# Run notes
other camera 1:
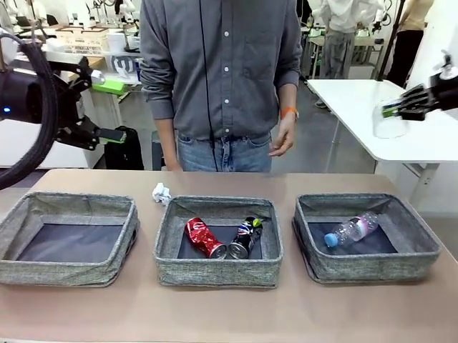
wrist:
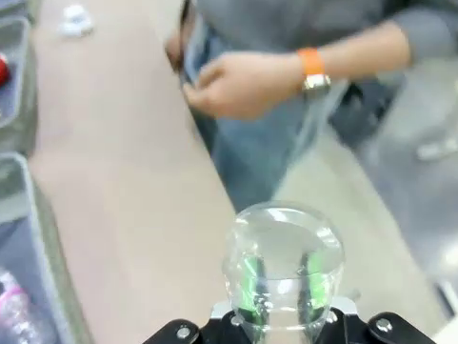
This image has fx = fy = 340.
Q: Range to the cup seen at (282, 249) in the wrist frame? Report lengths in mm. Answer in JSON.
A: {"value_mm": 123}
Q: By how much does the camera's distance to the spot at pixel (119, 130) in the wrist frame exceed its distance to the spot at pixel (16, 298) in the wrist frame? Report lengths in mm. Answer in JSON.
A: {"value_mm": 212}
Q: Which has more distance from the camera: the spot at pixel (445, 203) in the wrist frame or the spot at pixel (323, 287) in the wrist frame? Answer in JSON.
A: {"value": "spot at pixel (445, 203) in the wrist frame"}
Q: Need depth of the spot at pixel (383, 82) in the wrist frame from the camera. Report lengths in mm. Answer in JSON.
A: {"value_mm": 1726}
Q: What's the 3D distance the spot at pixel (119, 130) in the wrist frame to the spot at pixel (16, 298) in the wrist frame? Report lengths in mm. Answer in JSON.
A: {"value_mm": 293}
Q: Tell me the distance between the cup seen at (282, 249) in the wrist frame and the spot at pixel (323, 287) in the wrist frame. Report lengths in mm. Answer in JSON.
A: {"value_mm": 21}
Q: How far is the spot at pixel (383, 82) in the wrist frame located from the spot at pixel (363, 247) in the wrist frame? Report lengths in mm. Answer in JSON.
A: {"value_mm": 887}
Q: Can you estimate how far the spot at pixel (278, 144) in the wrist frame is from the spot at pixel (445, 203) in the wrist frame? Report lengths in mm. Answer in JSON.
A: {"value_mm": 1733}
